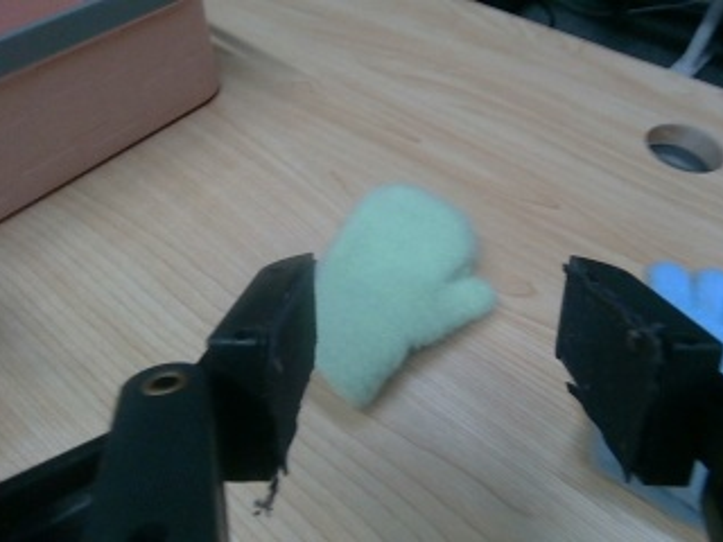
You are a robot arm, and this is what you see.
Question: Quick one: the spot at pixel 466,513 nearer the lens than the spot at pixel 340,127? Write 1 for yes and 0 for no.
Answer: 1

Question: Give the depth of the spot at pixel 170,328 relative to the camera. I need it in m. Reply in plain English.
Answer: The distance from the camera to the spot at pixel 170,328 comes out to 0.241 metres.

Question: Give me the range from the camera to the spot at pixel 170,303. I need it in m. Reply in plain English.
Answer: The distance from the camera to the spot at pixel 170,303 is 0.249 metres.

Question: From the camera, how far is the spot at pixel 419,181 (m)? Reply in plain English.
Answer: The spot at pixel 419,181 has a depth from the camera of 0.297 metres.

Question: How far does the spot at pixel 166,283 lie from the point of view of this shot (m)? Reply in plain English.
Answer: The range from the camera to the spot at pixel 166,283 is 0.257 metres.

